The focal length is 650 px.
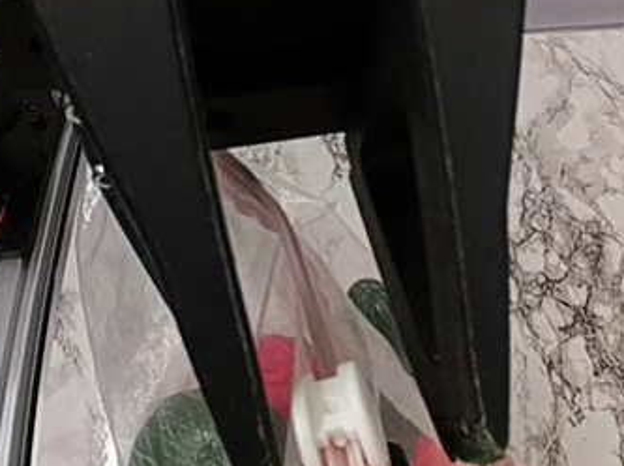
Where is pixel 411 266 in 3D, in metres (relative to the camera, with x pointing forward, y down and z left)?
(0.107, 0.006, -0.016)

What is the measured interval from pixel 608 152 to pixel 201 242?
1.788ft

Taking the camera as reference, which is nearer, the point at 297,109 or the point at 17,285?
the point at 297,109

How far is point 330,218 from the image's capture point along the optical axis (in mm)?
514

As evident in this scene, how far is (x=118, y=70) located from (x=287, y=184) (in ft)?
1.53

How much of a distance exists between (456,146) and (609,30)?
69.3 cm

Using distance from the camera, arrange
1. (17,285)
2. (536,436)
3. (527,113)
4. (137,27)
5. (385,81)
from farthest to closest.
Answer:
(527,113)
(17,285)
(536,436)
(385,81)
(137,27)

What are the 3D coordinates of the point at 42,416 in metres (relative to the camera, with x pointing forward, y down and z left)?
(0.417, 0.132, 0.188)

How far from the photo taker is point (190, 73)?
0.07 m

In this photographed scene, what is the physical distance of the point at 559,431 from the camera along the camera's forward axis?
15.22 inches

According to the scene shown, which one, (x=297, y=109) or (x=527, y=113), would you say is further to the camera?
(x=527, y=113)

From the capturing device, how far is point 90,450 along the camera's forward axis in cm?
40.1

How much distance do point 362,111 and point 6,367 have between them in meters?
0.42

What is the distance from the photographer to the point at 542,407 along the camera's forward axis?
39.9 centimetres

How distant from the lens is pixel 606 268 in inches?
18.17

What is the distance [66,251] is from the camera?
508 mm

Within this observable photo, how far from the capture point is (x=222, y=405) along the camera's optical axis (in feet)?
0.24

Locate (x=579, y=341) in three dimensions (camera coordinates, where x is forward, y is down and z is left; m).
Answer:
(0.426, 0.080, -0.187)

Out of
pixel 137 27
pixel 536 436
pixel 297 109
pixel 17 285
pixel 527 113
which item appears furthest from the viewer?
pixel 527 113

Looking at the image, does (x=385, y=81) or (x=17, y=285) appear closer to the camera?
(x=385, y=81)

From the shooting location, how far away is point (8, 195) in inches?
20.86

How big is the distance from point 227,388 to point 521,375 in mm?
380
